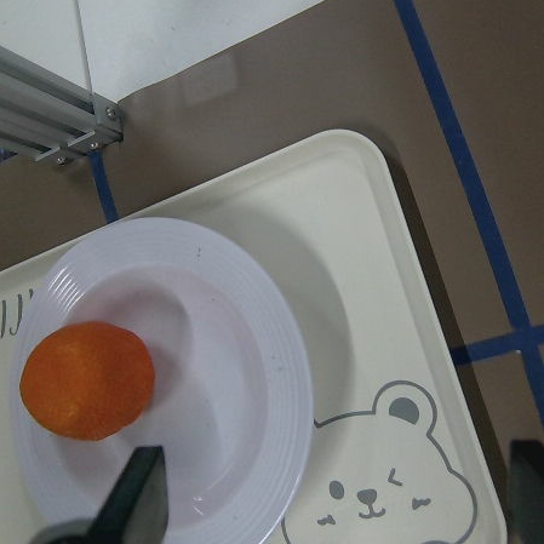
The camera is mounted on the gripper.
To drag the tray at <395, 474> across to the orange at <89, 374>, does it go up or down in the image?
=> up
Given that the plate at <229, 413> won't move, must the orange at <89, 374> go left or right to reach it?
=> right
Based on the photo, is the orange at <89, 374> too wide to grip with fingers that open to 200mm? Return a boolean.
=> false
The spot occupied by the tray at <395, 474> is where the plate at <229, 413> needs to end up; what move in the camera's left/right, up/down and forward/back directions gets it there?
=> right by 98mm, then down by 22mm, then back by 41mm
